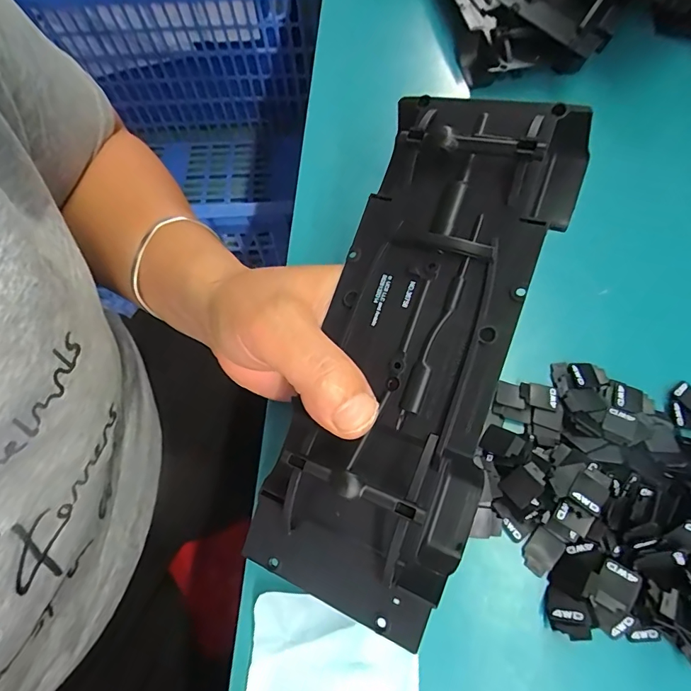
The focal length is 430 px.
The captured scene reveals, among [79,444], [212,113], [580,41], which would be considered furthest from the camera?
[212,113]

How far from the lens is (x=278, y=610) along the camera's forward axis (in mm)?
186

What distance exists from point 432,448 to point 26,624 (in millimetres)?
203

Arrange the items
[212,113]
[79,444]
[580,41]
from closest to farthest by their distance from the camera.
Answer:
[79,444] → [580,41] → [212,113]

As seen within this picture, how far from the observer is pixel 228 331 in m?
0.17

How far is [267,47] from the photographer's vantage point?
988 millimetres

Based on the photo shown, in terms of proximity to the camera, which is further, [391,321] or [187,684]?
[187,684]

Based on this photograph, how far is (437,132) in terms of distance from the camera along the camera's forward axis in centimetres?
15.9

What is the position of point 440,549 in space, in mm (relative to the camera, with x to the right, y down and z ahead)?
(34, 73, 155)

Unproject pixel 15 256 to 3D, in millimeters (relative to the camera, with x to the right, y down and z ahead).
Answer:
(-128, -34, 169)

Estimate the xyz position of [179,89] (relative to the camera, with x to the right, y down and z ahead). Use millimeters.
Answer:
(-413, -637, 1081)

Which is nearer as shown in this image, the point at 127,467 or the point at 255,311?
the point at 255,311

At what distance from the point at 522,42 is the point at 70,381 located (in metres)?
0.33

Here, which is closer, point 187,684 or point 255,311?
point 255,311

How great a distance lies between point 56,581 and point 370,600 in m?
0.16

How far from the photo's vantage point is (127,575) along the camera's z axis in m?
0.29

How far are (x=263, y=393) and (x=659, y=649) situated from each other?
0.20 meters

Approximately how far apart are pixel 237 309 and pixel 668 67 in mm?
323

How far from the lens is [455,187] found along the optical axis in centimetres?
16.1

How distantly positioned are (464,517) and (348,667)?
0.09 m

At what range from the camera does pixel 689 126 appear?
0.966ft

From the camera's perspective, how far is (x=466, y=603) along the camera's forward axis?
191 millimetres

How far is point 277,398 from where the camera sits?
0.21 m
